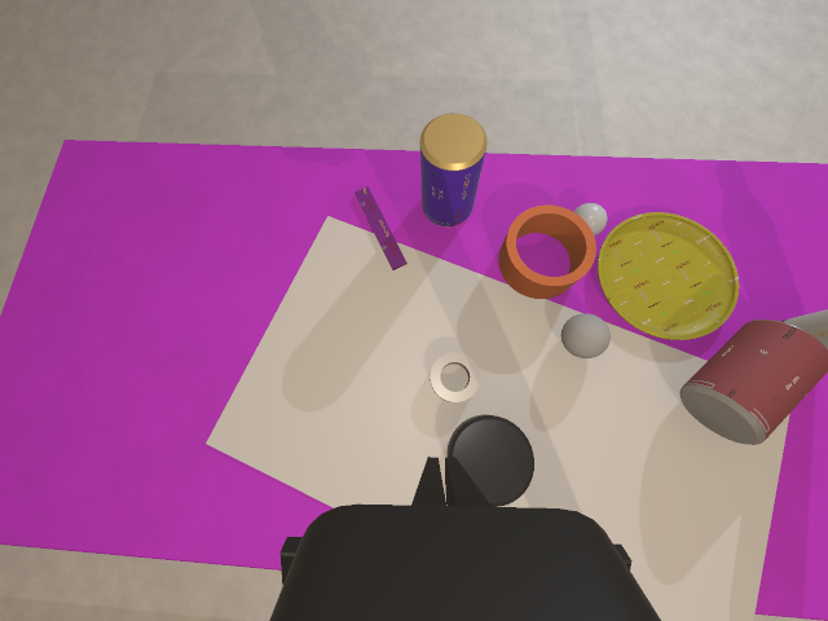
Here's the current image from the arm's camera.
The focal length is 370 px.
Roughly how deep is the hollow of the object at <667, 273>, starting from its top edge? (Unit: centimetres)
1.0
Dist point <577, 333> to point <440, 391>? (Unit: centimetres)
15.6
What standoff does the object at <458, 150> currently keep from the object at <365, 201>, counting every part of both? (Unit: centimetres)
4.8
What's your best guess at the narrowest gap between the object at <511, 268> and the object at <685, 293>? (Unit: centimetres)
1.7
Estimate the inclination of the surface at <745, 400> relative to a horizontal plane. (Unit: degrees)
15
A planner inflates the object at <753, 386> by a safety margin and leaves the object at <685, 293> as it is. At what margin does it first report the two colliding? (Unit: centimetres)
1.5
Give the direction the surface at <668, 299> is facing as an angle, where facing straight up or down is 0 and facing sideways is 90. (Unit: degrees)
0
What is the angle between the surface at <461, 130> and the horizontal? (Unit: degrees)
0
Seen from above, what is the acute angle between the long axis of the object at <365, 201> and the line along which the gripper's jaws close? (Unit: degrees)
63
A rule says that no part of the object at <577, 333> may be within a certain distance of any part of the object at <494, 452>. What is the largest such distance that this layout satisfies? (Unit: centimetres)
10.0
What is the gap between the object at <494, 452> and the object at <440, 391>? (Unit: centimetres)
1.9
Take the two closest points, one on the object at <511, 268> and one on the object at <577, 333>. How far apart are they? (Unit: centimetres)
3.1
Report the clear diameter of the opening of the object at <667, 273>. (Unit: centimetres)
15.0
